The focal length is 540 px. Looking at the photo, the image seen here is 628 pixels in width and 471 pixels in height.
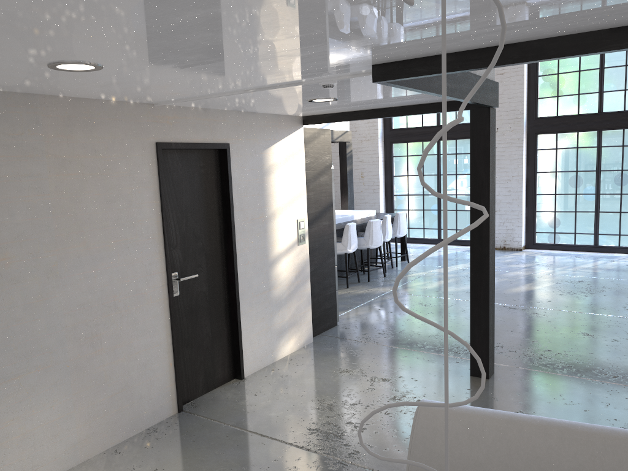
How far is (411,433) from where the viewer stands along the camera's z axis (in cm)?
227

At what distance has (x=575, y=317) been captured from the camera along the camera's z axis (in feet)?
20.0

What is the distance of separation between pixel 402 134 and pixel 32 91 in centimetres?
955

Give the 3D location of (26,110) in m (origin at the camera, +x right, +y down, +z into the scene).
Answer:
(-1.62, -0.76, 3.07)

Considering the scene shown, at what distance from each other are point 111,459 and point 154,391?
56 cm

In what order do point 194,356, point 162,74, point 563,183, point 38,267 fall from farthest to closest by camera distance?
point 563,183
point 194,356
point 38,267
point 162,74

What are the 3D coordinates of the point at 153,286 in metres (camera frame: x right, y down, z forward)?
(-1.14, 0.30, 3.88)

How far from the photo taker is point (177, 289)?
4.13 meters

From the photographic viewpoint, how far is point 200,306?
436 cm

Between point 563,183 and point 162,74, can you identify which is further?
point 563,183

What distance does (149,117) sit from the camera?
12.4ft

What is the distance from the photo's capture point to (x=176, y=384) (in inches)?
161

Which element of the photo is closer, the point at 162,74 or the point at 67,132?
the point at 162,74

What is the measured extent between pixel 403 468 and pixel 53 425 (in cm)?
213

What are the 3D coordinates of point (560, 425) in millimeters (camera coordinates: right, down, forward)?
(954, 703, 2108)

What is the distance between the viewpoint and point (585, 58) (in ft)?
31.8

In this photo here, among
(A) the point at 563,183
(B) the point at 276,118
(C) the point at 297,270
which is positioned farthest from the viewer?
(A) the point at 563,183

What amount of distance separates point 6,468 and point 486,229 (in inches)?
143

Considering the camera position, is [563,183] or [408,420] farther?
[563,183]

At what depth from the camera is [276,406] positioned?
4.16m

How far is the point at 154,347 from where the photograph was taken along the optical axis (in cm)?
391

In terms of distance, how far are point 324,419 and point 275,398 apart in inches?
21.7

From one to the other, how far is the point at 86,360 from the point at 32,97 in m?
1.62
